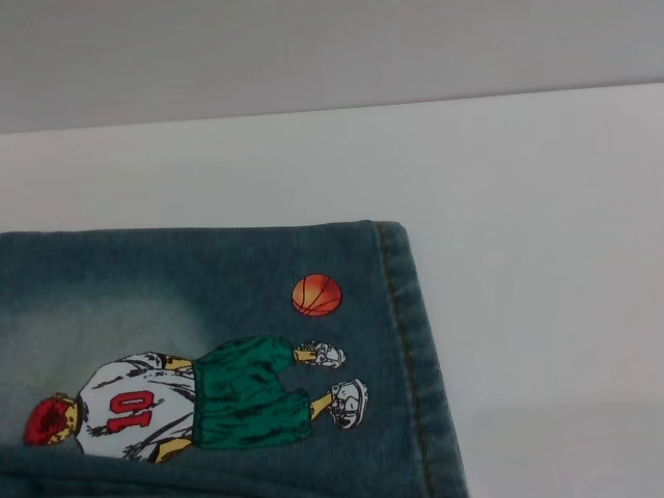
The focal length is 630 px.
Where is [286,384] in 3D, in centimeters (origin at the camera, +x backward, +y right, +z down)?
(-29.8, -2.5, 6.4)

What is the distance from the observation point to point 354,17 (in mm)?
391

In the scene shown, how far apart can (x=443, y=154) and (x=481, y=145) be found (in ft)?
0.09

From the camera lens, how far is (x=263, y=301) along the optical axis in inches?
13.01

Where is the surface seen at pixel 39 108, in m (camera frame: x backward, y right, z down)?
(-0.437, -0.206, -0.098)

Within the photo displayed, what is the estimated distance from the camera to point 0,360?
0.31 m

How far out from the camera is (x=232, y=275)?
0.34 m

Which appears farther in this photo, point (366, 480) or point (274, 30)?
point (274, 30)

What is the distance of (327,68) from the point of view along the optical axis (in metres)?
0.42

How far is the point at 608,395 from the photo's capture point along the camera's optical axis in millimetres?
294

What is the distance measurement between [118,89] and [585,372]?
13.32 inches

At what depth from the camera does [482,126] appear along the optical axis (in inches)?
16.58

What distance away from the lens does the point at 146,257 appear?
0.35 metres

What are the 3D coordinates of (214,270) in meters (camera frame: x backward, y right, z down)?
(-0.345, -0.069, 0.011)

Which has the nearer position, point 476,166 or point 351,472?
point 351,472

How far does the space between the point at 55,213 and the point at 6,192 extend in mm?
48

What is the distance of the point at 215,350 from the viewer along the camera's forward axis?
313mm

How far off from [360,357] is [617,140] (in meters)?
0.23

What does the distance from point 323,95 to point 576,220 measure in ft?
0.62

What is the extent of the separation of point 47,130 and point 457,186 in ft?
0.96

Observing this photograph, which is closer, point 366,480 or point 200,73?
point 366,480
